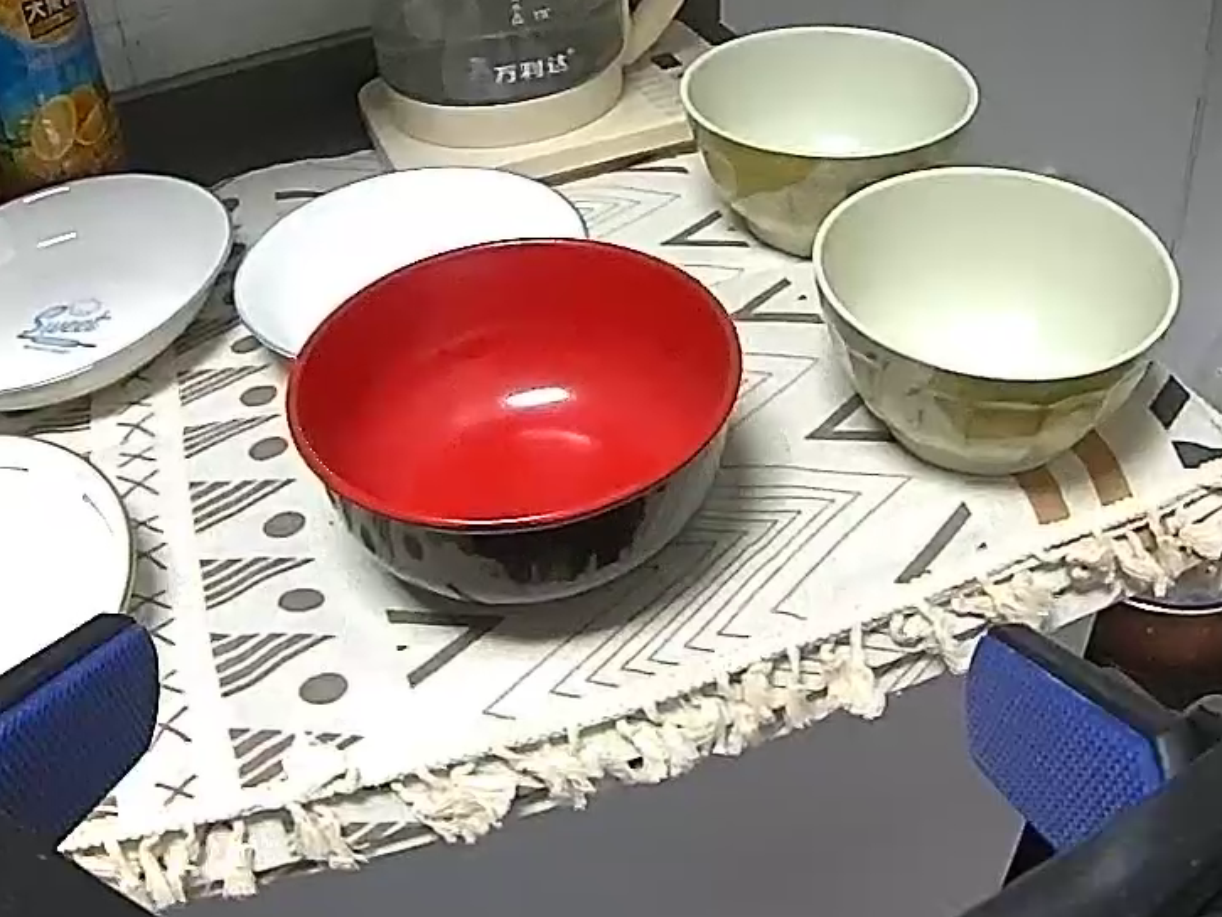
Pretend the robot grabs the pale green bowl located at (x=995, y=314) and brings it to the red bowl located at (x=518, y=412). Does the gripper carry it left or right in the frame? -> Left.
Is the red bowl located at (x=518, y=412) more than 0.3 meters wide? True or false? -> False.
